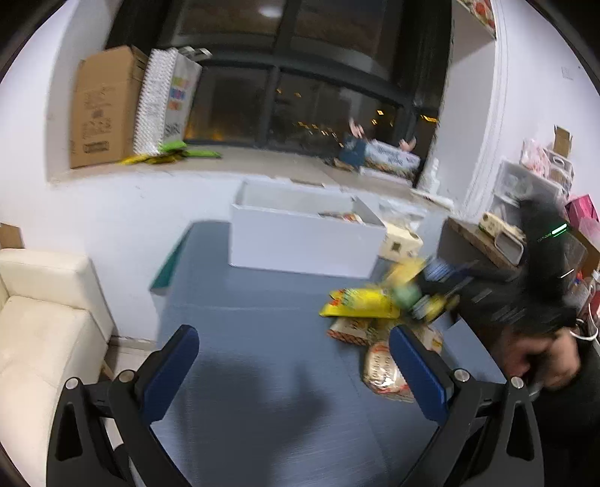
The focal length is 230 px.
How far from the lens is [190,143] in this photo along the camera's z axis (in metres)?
0.866

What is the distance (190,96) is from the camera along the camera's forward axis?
72.3 cm

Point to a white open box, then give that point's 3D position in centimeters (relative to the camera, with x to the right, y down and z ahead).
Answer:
[300, 236], at (0.8, -3.9, 38.8)

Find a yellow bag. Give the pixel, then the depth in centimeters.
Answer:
[360, 303], 33.4 centimeters

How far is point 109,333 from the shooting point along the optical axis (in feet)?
2.013

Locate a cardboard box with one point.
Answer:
(104, 108)

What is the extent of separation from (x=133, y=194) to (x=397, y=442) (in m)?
0.696

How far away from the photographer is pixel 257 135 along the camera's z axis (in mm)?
923

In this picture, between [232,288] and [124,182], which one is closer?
[232,288]

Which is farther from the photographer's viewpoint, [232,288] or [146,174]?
[146,174]

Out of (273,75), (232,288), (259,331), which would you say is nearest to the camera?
(259,331)

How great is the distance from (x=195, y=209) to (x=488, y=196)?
3.512ft

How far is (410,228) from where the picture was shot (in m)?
0.529

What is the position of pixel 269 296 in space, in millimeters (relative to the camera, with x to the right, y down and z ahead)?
(-42, 59, 361)

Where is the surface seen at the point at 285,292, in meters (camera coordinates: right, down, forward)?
(-0.016, 0.054, 0.379)

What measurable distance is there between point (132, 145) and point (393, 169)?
1.013 metres

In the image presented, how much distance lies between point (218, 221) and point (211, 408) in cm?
44.7

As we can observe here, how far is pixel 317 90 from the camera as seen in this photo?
85.3cm

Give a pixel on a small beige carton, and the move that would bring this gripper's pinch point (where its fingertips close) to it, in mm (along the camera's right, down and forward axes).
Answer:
(399,243), offset (252, -73, 388)

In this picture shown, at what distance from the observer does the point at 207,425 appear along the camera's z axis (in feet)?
0.577

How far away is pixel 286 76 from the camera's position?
793mm

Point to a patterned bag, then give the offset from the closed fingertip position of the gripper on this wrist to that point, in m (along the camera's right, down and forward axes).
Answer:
[165, 101], offset (-0.420, -0.546, 0.394)
